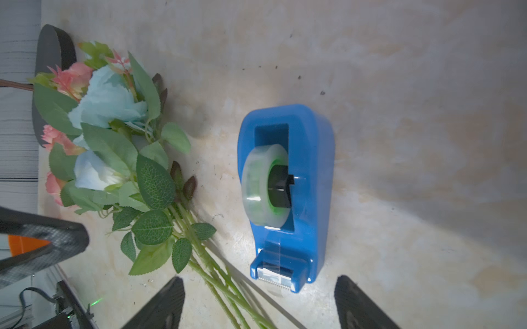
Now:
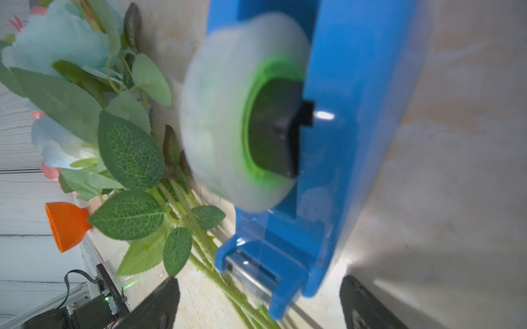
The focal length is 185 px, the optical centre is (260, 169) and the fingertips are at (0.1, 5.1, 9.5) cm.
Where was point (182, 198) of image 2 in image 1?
[184, 216]
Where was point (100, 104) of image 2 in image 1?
[135, 148]
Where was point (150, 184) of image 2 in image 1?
[164, 206]
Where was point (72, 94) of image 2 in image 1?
[118, 141]
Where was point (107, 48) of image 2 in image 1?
[144, 110]
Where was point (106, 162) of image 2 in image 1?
[140, 190]
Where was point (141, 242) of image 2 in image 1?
[147, 250]
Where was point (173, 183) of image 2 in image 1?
[179, 205]
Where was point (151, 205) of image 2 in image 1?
[165, 221]
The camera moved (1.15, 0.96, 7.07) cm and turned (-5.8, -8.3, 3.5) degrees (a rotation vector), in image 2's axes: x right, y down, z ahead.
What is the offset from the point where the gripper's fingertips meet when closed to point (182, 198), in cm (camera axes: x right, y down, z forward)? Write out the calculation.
In image 1: (184, 216)
Lens distortion: small
With the camera's turn undone = (184, 216) rotated by (5.8, 8.3, -3.5) degrees = (217, 198)
Parallax in x = 217 - 182 = 35 px
Pixels from centre = 217 - 260 = -43 px
Depth = (focal length × move right - pixels from centre × move ahead) / parallax = (185 × 1.15 - (-43) × 7.07) / 35 = (212.75 - (-304.01)) / 35 = 516.76 / 35 = 14.8 cm
Right of the camera ≈ -6.3 cm
Down from the camera ≈ 2.1 cm
Offset = (right, down, depth) - fingertips = (-6.3, 2.1, 14.8) - (0.1, 5.1, 9.5) = (-6.4, -3.0, 5.3) cm
Between the fingers? no
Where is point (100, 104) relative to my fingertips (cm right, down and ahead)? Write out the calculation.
In image 1: (135, 148)
Lens distortion: small
With the camera's turn undone = (135, 148) rotated by (5.8, 8.3, -3.5) degrees = (168, 138)
Parallax in x = 168 - 100 = 68 px
Pixels from centre = 168 - 260 = -92 px
Depth = (focal length × move right - pixels from centre × move ahead) / parallax = (185 × 1.15 - (-92) × 7.07) / 68 = (212.75 - (-650.44)) / 68 = 863.19 / 68 = 12.7 cm
Right of the camera ≈ -11.1 cm
Down from the camera ≈ -4.2 cm
Offset = (right, down, depth) - fingertips = (-11.1, -4.2, 12.7) - (0.1, 5.1, 9.5) = (-11.2, -9.3, 3.2) cm
Between the fingers? no
